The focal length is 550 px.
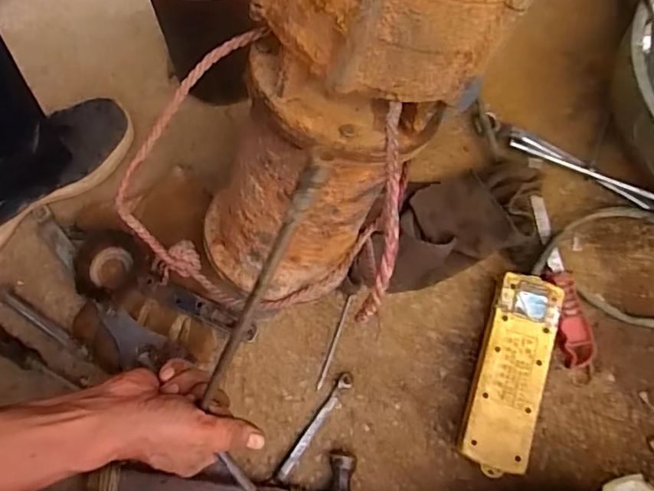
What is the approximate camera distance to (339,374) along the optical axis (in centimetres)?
58.7

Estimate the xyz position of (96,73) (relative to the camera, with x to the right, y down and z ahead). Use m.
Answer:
(-0.304, -0.227, 0.687)

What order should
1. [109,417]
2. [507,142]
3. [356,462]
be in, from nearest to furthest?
[109,417]
[356,462]
[507,142]

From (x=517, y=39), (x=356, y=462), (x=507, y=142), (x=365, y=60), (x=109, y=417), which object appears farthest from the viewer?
(x=517, y=39)

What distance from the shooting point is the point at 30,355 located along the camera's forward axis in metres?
0.566

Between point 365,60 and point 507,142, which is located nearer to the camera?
point 365,60

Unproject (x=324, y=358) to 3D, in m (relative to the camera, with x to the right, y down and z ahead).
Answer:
(-0.004, 0.118, 0.593)

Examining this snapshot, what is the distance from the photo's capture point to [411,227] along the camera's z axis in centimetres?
61.6

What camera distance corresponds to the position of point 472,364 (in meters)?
0.600

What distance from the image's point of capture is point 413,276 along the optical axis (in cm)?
60.4

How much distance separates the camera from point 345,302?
0.608 m

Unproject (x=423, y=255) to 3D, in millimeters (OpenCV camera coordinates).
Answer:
(102, 9, 599)

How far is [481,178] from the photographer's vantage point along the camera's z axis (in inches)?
24.22

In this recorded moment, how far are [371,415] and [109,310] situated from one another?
296 millimetres

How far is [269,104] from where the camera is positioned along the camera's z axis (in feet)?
1.194

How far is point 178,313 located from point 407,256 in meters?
0.254

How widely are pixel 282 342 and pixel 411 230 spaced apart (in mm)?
187

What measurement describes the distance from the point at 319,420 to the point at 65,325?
296 mm

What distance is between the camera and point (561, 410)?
59.0 centimetres

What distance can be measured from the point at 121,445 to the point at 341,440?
0.779 ft

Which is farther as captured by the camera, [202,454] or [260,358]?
[260,358]

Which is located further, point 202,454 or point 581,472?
point 581,472

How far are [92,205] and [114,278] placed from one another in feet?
0.348
